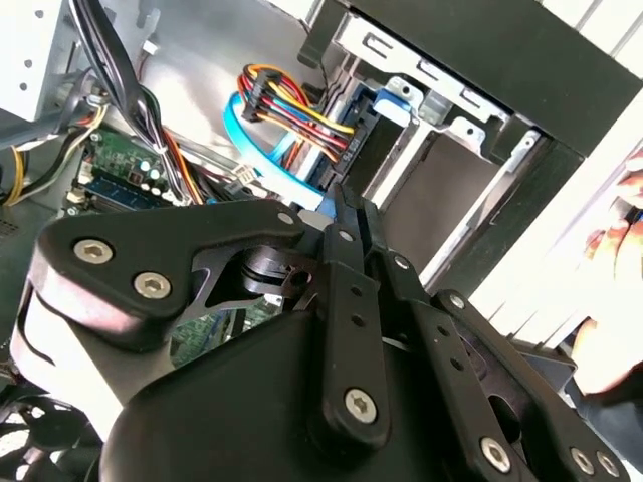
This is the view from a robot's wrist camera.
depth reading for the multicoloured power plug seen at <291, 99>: 18 centimetres
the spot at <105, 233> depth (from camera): 8 centimetres
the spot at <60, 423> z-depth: 33 centimetres
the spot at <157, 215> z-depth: 9 centimetres
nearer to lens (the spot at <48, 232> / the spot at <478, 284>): the spot at <48, 232>
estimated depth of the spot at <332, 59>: 31 centimetres
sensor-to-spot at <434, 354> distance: 8 centimetres
